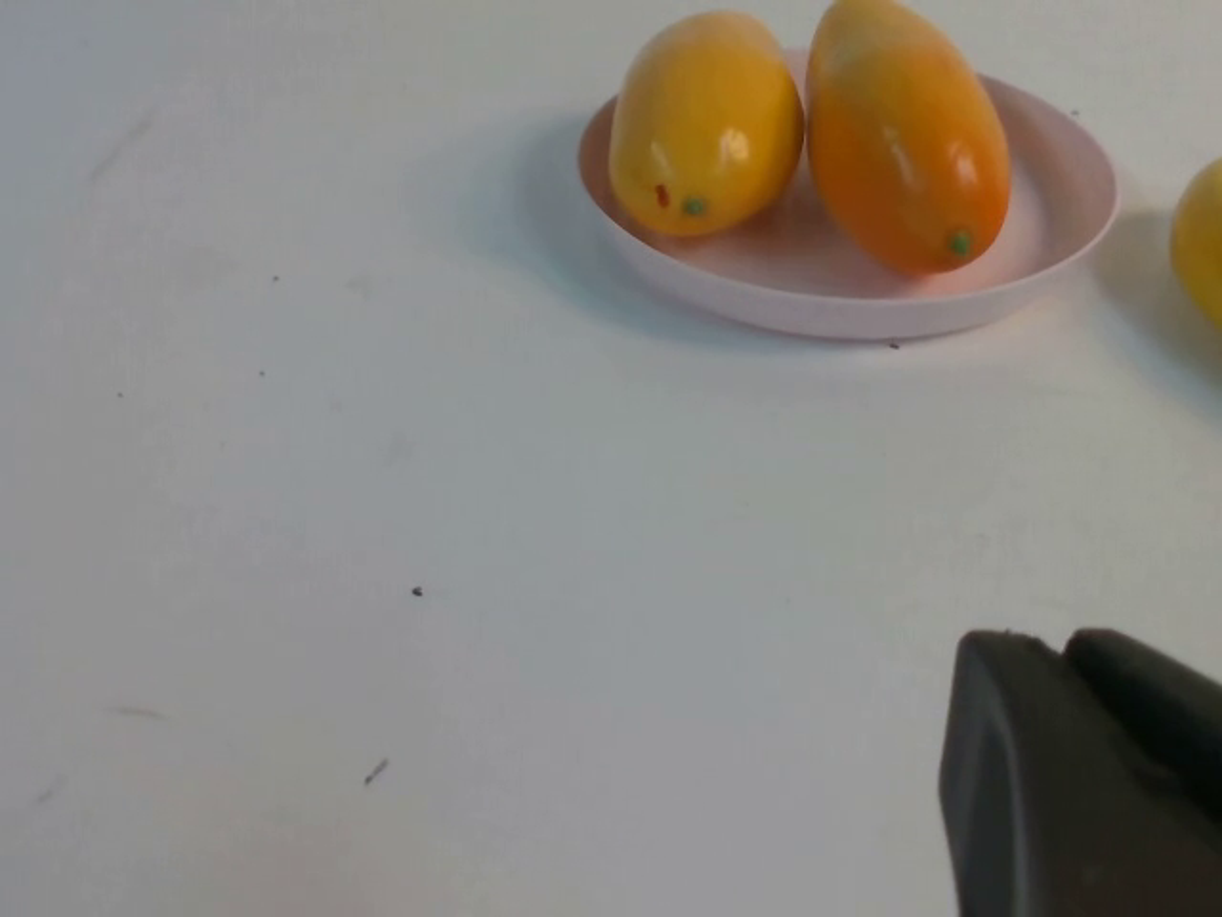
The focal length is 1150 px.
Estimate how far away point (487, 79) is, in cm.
50.3
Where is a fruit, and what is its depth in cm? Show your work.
Pixel: (707, 128)
Opposite edges: (613, 124), (802, 124)
Span in the image = 802 - 613 = 189 px
Actual span: about 6.2 cm
Distance = focal length * actual span / span in the image = 1150 * 6.2 / 189 = 37.7 cm
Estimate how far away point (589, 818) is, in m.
0.239
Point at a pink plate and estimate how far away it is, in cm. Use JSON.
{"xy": [783, 272], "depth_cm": 38.5}
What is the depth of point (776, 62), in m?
0.378
